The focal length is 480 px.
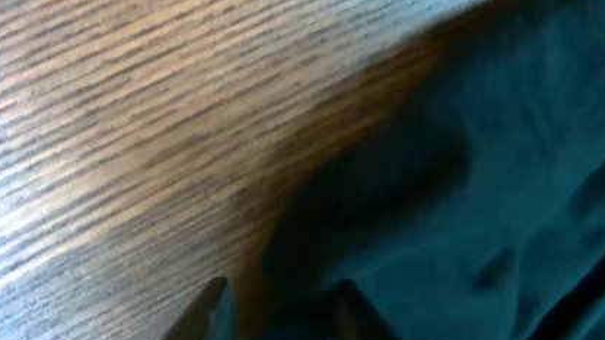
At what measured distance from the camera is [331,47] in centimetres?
11.6

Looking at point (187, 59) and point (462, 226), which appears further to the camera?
point (462, 226)

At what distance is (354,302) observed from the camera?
8.2 centimetres

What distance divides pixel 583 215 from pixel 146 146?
12.4 centimetres

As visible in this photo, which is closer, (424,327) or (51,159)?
(51,159)

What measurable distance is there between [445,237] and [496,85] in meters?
0.04

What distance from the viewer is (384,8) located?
0.388 ft

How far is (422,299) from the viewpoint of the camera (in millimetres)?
130

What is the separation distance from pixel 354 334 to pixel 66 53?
79mm

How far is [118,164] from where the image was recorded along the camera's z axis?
106mm

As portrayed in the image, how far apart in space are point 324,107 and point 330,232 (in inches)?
1.24

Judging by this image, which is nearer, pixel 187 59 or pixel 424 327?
pixel 187 59

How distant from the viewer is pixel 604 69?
12.2 cm

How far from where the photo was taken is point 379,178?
0.393 feet

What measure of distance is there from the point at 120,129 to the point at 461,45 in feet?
0.29

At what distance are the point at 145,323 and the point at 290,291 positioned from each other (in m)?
0.04

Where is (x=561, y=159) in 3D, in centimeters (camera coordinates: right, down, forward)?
(6.9, -0.3, 12.8)

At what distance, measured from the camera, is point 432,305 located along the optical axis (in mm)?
132

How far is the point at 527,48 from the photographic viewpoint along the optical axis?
117 millimetres

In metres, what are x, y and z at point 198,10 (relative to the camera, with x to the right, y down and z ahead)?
(-0.023, -0.036, 0.103)

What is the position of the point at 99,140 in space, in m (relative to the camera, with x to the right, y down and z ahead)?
(-0.045, -0.007, 0.103)
